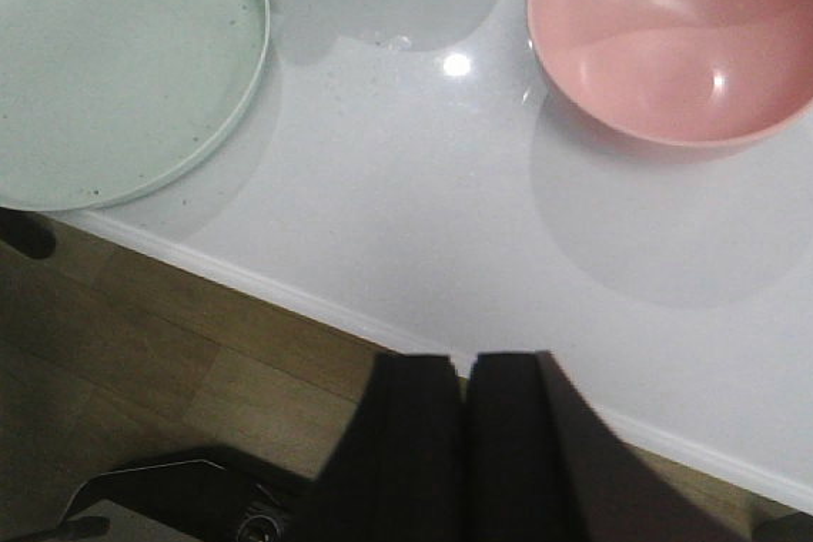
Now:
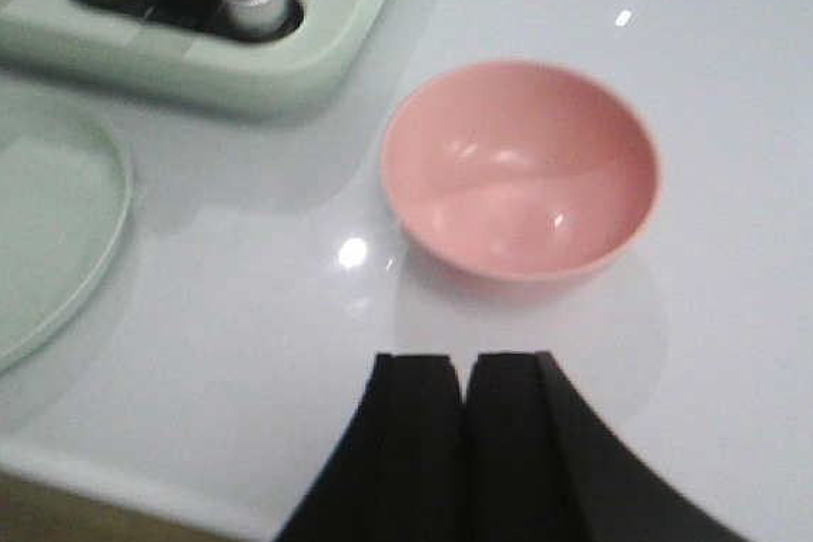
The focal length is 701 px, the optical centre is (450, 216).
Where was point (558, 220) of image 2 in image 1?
[716, 76]
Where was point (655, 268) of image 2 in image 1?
[811, 134]
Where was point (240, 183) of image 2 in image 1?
[375, 15]
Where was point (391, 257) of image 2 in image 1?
[528, 104]
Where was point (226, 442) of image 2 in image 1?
[368, 271]
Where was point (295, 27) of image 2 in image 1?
out of view
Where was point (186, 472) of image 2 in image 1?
[333, 295]
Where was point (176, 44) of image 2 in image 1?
out of view
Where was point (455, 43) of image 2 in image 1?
out of view
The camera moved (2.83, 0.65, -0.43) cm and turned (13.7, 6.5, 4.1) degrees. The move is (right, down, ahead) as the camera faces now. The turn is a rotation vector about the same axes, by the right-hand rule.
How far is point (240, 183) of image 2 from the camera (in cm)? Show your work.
Match in image 1: (375, 15)
Lens distortion: small
With the camera's turn undone = (375, 15) rotated by (-13.7, -6.5, -4.1) degrees = (289, 194)
Shift in x = 289 − 240 = 49 px
Pixels from centre = 289 − 450 = -161 px
Depth = (focal length × move right − pixels from centre × move ahead) ÷ shift = (701 × 2.83 − (-161) × (-0.43)) ÷ 49 = (1983.83 − 69.23) ÷ 49 = 1914.6 ÷ 49 = 39.1 cm
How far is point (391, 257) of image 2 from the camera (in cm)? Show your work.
Match in image 1: (528, 104)
Lens distortion: small
With the camera's turn undone = (528, 104) rotated by (-13.7, -6.5, -4.1) degrees = (445, 271)
Shift in x = 445 − 391 = 54 px
Pixels from centre = 445 − 450 = -5 px
Depth = (focal length × move right − pixels from centre × move ahead) ÷ shift = (701 × 2.83 − (-5) × (-0.43)) ÷ 54 = (1983.83 − 2.15) ÷ 54 = 1981.68 ÷ 54 = 36.7 cm
